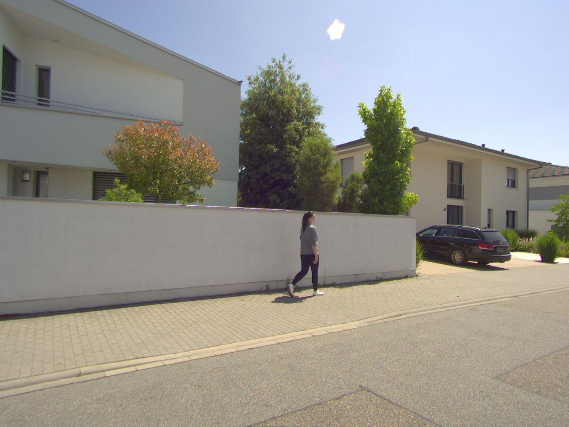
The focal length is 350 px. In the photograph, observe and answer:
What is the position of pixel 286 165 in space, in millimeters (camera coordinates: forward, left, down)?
(12352, -51, -1614)

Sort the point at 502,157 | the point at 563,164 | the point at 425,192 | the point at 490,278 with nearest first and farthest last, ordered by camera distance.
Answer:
the point at 490,278 < the point at 425,192 < the point at 502,157 < the point at 563,164

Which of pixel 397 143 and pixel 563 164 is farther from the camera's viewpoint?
pixel 563 164

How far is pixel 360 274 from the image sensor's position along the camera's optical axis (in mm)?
9594

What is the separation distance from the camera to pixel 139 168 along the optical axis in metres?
7.83

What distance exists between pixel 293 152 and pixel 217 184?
115 inches

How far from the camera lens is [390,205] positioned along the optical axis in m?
10.7

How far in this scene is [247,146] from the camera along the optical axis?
12367 mm

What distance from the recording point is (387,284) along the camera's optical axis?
8.80 meters

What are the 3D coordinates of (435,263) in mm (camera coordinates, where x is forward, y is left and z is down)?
(13753, -5781, 1828)

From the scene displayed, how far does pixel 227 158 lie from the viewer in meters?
11.9

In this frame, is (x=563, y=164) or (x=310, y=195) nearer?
(x=310, y=195)

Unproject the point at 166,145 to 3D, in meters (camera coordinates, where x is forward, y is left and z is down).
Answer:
(7.73, 2.64, -1.46)

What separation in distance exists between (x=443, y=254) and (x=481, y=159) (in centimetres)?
1141

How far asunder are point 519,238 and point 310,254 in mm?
20151

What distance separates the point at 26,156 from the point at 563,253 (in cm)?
2539

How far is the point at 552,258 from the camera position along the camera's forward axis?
17914mm

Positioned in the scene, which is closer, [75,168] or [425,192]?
[75,168]

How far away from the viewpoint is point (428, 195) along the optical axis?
21.4m

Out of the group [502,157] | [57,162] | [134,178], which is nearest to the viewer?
[134,178]

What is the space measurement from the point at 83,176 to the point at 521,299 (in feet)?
38.2

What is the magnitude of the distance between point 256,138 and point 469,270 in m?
8.63

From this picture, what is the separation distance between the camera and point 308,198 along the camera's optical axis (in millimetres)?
9295
